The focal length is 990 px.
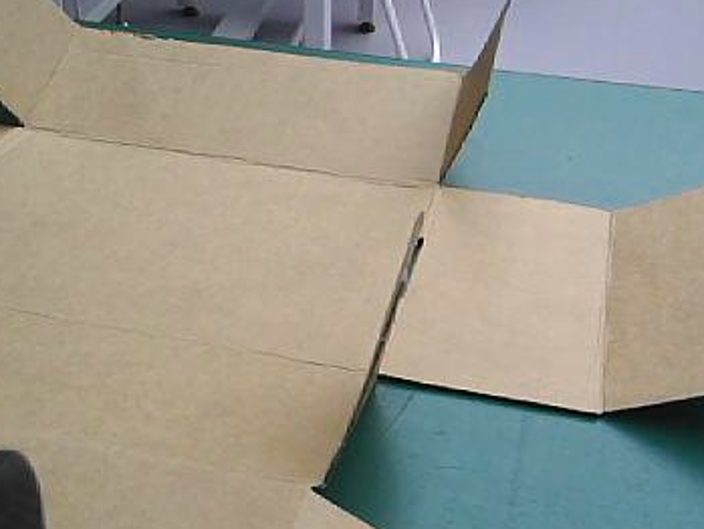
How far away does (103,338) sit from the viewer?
468 mm

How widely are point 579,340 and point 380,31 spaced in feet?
7.69

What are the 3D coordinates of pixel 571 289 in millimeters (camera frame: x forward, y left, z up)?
(520, -116, -13)

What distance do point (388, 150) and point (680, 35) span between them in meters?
2.46

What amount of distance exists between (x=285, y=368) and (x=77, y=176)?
0.22m

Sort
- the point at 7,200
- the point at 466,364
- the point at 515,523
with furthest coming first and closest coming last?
the point at 7,200 → the point at 466,364 → the point at 515,523

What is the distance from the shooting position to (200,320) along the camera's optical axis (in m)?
0.48

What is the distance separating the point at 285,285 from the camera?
51.1 cm

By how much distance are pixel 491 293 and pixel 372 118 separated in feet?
0.59

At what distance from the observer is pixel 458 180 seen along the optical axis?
617 mm

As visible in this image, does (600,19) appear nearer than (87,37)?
No

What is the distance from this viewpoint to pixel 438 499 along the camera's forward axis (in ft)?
1.29

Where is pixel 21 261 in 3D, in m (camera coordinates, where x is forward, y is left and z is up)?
(0.520, 0.169, 0.002)

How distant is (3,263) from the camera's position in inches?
20.39

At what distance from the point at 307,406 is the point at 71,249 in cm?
17.6

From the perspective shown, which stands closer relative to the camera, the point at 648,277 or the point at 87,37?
the point at 648,277

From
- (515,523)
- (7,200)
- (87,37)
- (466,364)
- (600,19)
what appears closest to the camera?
(515,523)

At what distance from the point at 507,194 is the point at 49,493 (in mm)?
329

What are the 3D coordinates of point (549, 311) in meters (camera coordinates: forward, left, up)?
(0.502, -0.100, -0.024)

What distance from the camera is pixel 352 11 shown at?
2.82 metres

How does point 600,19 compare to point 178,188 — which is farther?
point 600,19

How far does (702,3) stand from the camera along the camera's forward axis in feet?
10.11

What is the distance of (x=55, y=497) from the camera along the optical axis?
0.38m
